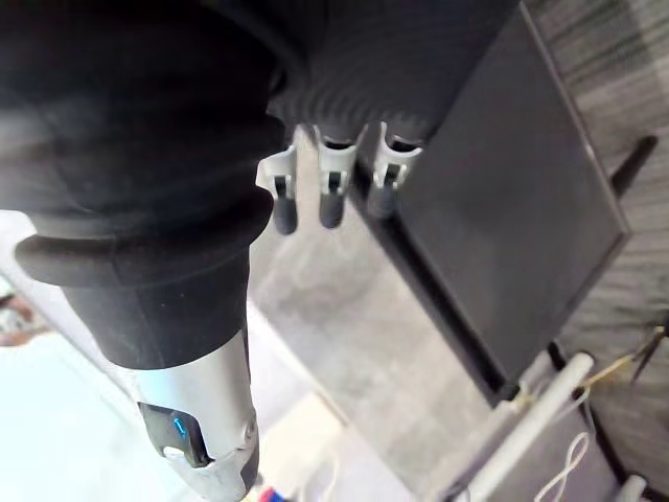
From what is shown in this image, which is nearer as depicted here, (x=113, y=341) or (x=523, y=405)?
(x=113, y=341)

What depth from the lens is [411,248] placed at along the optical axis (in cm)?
36.1

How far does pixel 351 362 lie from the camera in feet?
1.108

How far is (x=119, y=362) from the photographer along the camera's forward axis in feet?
0.220

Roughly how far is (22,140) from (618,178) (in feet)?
2.525

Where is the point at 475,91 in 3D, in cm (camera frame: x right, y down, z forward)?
(18.8, -21.1, 39.8)

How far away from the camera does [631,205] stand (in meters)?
0.644

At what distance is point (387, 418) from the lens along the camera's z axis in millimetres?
351

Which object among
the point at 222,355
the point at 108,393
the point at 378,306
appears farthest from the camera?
the point at 108,393

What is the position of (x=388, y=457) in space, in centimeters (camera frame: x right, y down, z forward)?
(7.0, 22.1, 35.1)

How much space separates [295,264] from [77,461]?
702mm

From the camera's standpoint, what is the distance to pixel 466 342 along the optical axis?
38.4 cm

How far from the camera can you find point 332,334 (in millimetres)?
331

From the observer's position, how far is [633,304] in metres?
0.785

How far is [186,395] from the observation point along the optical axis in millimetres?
73

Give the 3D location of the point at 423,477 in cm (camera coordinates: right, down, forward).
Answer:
(11.5, 25.3, 36.6)

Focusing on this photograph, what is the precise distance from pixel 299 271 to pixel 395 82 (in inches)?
10.02

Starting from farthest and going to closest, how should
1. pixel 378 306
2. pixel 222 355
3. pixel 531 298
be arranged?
pixel 531 298 > pixel 378 306 > pixel 222 355

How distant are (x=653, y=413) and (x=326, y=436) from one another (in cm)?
118.8

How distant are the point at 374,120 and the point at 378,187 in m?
0.085

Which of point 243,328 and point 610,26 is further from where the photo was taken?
point 610,26

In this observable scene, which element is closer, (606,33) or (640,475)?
(606,33)

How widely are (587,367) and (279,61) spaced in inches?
51.09
